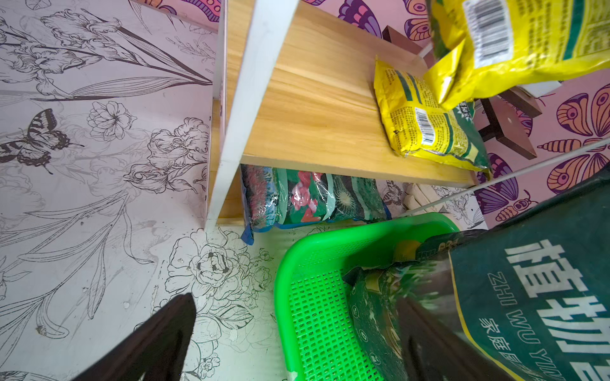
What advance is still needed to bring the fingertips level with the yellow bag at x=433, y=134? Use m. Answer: 0.136 metres in the pointing direction.
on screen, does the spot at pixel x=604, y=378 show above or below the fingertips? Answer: In the shot, the spot at pixel x=604, y=378 is below the fingertips.
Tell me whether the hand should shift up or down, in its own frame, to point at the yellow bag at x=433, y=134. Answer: Move the gripper up.
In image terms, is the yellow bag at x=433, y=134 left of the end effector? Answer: no
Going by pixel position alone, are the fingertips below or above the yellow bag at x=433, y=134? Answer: The fingertips appear below the yellow bag at x=433, y=134 in the photo.
